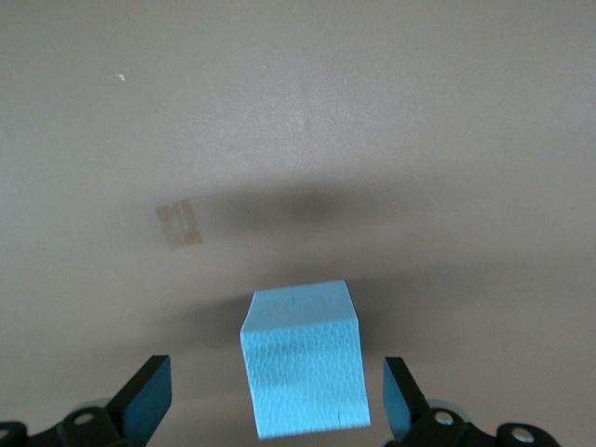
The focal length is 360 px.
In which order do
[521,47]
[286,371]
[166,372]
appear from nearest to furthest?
[166,372] < [286,371] < [521,47]

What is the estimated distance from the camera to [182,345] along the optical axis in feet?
0.799

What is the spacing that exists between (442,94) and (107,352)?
0.274 metres

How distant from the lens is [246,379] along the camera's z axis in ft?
0.816

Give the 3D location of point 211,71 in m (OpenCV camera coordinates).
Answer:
(-0.052, -0.092, 0.211)

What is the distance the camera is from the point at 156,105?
214 mm

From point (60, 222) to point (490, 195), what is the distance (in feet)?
0.894

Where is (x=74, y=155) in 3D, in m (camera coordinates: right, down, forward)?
(-0.139, -0.044, 0.220)

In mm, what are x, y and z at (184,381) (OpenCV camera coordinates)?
(-80, 106, 248)

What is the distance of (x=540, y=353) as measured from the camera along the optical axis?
24.7cm

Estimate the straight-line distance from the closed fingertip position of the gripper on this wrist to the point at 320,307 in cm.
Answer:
4.7

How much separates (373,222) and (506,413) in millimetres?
171

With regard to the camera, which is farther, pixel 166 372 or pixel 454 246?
pixel 454 246

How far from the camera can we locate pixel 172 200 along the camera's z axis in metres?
0.225

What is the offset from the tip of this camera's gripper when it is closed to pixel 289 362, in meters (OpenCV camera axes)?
(0.004, 0.008, 0.022)

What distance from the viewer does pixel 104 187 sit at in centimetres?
22.3

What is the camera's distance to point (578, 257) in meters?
0.234

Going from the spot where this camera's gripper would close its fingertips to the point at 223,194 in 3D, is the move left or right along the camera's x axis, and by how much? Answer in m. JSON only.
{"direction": "left", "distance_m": 0.038}

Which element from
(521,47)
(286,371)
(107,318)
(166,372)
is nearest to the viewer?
(166,372)

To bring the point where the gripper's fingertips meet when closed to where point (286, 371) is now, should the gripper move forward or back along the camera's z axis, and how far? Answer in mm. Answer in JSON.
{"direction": "forward", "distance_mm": 23}

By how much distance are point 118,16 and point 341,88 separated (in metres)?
0.134

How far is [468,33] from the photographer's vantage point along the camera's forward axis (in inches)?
8.20

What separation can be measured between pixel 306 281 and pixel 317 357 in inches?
2.34

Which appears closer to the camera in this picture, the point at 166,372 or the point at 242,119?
the point at 166,372

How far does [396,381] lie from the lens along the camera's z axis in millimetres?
129

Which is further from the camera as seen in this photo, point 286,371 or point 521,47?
point 521,47

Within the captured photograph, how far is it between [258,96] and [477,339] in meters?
0.214
